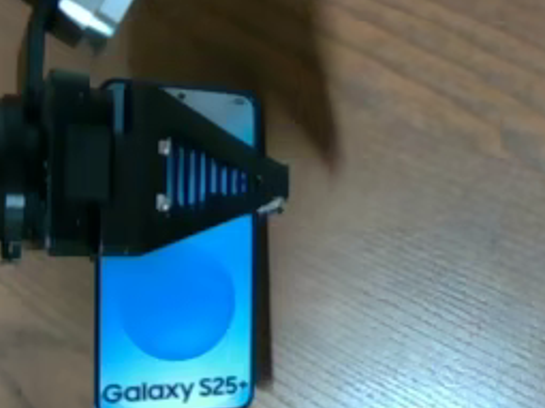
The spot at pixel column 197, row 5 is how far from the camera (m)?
Roughly 0.378 m from the viewpoint.

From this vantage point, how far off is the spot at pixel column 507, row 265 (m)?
Approximately 0.294 m.

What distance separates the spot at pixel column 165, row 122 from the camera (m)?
Roughly 0.272 m from the viewpoint.

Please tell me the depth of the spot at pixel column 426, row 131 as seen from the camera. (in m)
I'd estimate 0.314 m.

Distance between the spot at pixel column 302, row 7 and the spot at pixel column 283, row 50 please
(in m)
That's roughly 0.022 m.

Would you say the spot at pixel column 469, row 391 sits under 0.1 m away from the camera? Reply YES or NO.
NO

